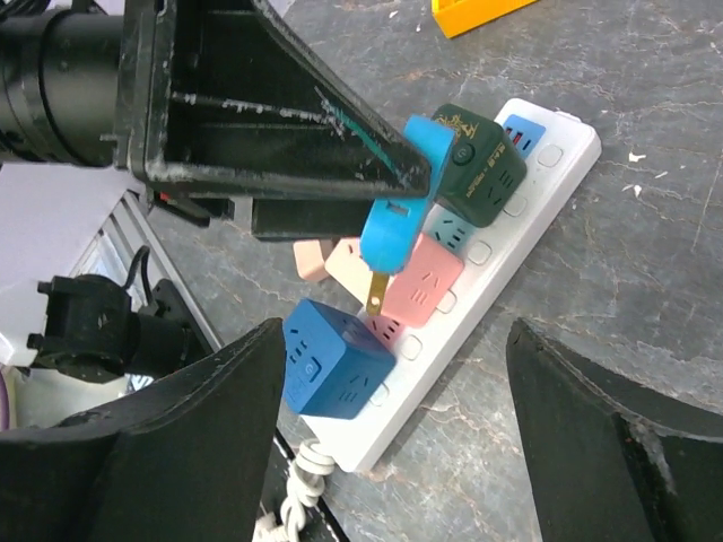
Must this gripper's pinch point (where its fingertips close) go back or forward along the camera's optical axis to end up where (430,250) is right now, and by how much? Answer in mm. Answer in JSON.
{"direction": "forward", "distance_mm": 161}

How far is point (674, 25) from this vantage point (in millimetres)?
334

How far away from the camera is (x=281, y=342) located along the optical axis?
0.14 meters

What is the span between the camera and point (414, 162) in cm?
15.5

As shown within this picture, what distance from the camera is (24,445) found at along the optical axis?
0.153ft

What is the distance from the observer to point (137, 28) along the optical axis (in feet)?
0.51

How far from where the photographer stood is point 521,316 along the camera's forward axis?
1.116ft

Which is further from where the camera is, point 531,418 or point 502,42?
point 502,42

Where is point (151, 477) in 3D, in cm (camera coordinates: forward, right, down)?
(6.9, -2.8, 2.8)

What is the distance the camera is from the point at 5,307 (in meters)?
0.41

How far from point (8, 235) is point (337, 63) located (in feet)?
1.66

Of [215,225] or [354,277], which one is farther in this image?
[215,225]

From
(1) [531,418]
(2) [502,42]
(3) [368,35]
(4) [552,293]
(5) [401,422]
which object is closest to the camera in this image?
(1) [531,418]

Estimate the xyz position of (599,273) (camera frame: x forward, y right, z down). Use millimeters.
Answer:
(317, 160, 2)

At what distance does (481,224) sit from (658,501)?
287 mm

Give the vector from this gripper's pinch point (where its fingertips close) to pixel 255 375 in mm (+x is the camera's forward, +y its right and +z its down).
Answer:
(-33, -35, 7)

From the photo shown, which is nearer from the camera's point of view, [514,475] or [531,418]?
[531,418]

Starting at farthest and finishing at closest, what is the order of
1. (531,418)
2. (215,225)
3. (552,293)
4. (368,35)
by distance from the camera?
(215,225), (368,35), (552,293), (531,418)

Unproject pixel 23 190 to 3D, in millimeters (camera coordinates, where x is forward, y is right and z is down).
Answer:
(671, -440, -106)

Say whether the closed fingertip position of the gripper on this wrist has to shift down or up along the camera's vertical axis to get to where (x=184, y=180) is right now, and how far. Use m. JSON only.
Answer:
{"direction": "up", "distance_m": 0.043}

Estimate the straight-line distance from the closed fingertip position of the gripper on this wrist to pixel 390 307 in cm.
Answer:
16.6

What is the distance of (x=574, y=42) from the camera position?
378mm

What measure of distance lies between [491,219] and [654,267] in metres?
0.11

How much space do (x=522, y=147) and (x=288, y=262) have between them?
0.26m

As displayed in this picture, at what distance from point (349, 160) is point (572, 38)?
32.4 cm

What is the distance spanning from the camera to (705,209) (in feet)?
0.95
